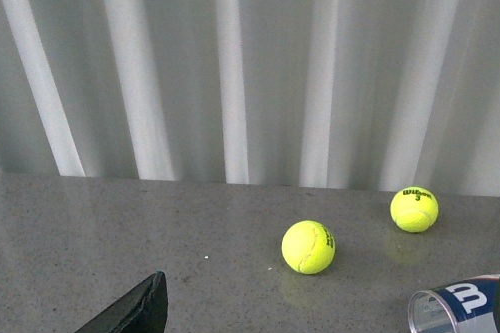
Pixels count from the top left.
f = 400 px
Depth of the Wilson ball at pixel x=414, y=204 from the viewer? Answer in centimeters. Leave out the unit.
58.1
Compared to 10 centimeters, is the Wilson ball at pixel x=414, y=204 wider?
No.
